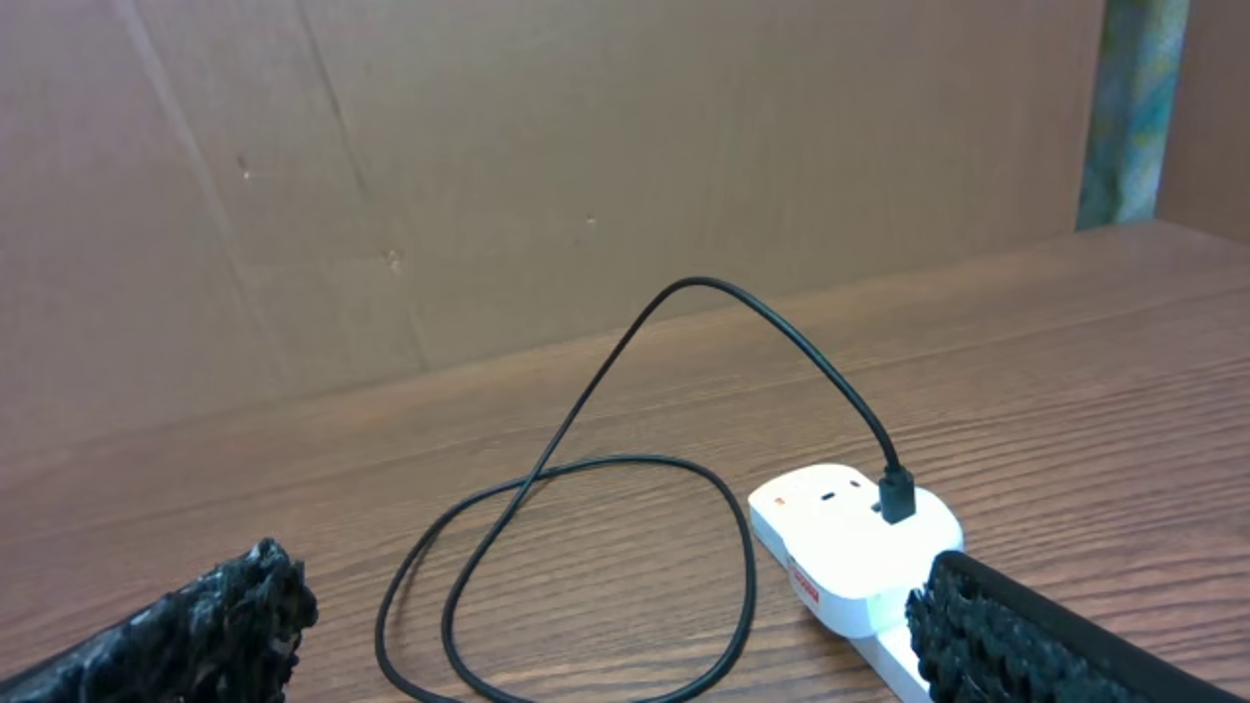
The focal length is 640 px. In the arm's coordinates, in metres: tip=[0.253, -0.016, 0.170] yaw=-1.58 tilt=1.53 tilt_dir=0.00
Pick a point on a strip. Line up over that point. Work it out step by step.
Strip: at (850, 553)
Spot straight below the gripper: below the picture
Gap right in the picture ≈ 0.069 m
Gap up in the picture ≈ 0.126 m
Picture right, in the arm's axes = (cos(yaw), sin(yaw)) = (cos(-1.58), sin(-1.58)) = (-0.009, -1.000)
Picture up, in the arm's axes = (-sin(yaw), cos(yaw)) = (1.000, -0.009)
Move = gap right × picture right + gap up × picture up = 0.069 × (-0.009, -1.000) + 0.126 × (1.000, -0.009) = (0.125, -0.070) m
Target = tip + move = (0.253, -0.016) + (0.125, -0.070) = (0.378, -0.086) m
Distance to move = √(0.125² + (-0.070)²) = 0.143 m
Already lined up (within 0.02 m)? 0.143 ≥ 0.02, so no
